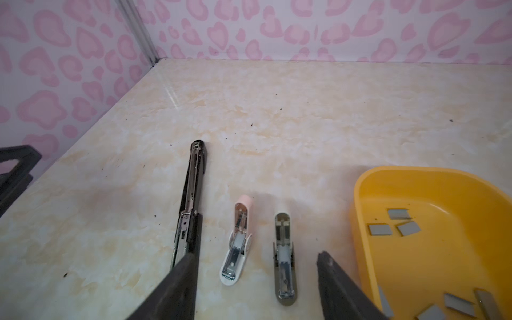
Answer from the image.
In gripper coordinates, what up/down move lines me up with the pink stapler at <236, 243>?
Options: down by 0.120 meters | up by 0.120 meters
down by 0.120 meters
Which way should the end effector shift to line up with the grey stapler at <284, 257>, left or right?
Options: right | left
right
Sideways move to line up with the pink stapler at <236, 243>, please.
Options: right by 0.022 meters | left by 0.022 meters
left by 0.022 meters
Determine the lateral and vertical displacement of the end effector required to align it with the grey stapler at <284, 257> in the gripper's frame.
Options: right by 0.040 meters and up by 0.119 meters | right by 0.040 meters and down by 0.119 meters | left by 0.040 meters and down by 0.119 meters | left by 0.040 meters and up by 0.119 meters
right by 0.040 meters and down by 0.119 meters
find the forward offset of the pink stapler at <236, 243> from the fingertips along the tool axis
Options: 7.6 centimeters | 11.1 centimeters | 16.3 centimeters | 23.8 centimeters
11.1 centimeters
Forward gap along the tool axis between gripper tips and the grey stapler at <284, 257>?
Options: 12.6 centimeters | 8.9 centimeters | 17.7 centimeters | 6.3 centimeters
8.9 centimeters
